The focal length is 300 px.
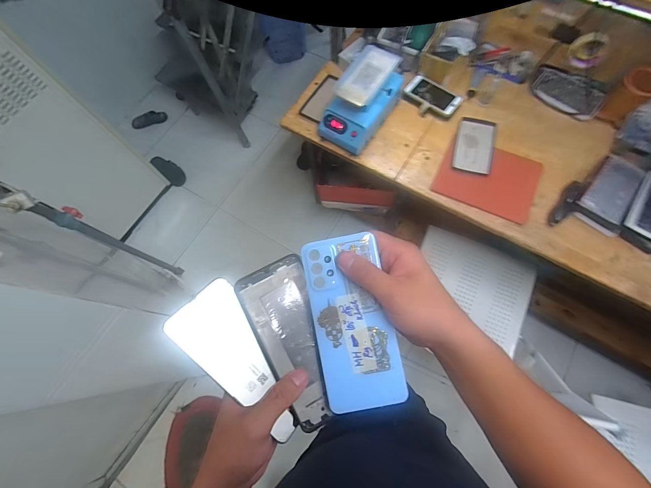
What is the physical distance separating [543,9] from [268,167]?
4.071ft

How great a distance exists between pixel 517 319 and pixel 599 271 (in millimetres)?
295

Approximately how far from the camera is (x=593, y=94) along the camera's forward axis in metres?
0.82

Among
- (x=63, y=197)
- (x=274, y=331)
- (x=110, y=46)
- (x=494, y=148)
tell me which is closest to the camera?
(x=274, y=331)

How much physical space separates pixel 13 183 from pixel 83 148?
0.847 feet

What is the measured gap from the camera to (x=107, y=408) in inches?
39.85

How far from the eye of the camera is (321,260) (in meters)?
0.30

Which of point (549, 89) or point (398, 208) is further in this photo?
point (398, 208)

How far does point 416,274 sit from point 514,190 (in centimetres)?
67.4

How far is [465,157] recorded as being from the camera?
2.692 ft

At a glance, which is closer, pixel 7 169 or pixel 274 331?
pixel 274 331

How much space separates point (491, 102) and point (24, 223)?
53.01 inches

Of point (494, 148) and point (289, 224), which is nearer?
point (494, 148)

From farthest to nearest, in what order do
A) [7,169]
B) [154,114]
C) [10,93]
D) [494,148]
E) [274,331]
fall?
[154,114] > [7,169] > [10,93] > [494,148] > [274,331]

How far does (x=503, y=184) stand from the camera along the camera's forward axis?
0.79 meters

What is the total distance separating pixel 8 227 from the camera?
790 mm

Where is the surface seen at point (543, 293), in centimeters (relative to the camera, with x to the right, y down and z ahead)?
(88.9, 20.3, 123.4)

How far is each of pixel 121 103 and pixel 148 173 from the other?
1.627ft

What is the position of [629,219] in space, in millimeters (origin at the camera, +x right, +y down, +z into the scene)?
(702, -55, 699)

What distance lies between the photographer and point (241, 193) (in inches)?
64.72

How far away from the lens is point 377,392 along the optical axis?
0.932ft

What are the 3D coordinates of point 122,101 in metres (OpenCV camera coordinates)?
(-1.104, -0.777, 1.646)

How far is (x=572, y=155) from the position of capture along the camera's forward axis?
2.584 ft
